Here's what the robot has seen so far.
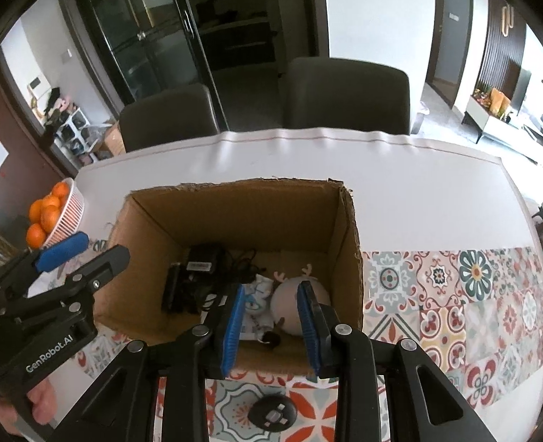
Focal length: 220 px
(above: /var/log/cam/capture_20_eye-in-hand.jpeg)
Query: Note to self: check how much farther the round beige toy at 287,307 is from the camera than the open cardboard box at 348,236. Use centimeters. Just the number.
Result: 6.5
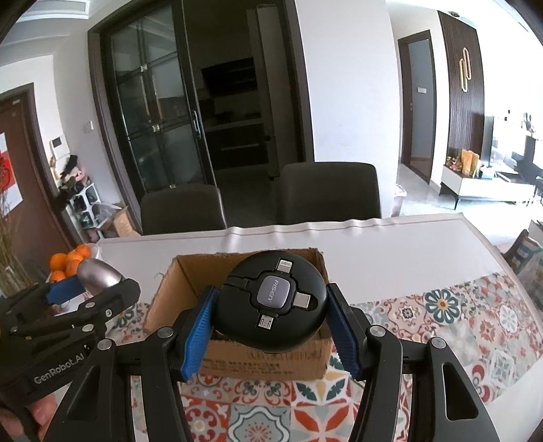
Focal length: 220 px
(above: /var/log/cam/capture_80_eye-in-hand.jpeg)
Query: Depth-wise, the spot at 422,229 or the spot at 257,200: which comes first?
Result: spot at 422,229
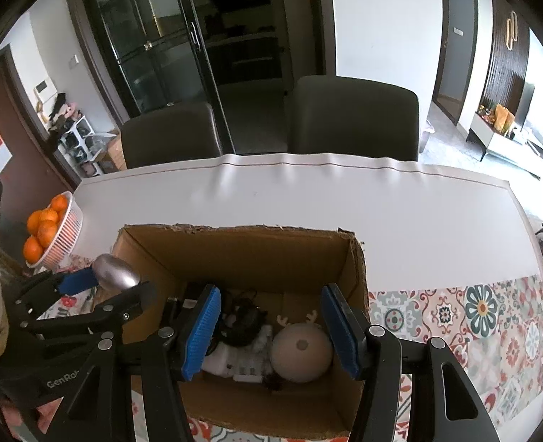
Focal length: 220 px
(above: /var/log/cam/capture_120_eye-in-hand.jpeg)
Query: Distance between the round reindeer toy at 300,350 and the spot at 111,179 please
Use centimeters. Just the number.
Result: 68.6
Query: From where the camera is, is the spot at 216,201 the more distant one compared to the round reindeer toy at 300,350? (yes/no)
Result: yes
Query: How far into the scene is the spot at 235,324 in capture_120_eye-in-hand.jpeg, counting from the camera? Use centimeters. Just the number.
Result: 22.5
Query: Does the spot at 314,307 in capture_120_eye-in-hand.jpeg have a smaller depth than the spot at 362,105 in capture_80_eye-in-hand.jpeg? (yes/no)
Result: yes
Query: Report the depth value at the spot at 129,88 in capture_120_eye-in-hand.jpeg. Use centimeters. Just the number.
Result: 114.1
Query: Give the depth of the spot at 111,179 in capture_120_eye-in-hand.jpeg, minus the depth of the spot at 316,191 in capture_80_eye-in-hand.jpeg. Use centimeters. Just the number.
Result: -22.7
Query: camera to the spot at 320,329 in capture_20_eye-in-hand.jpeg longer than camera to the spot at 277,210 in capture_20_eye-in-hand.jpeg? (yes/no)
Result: no
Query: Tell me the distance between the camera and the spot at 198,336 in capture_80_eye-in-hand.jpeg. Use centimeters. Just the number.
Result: 7.7
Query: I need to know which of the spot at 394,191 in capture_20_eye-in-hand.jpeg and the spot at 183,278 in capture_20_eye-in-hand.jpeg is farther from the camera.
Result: spot at 394,191 in capture_20_eye-in-hand.jpeg
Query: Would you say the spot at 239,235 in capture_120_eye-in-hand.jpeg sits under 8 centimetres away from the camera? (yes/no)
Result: no
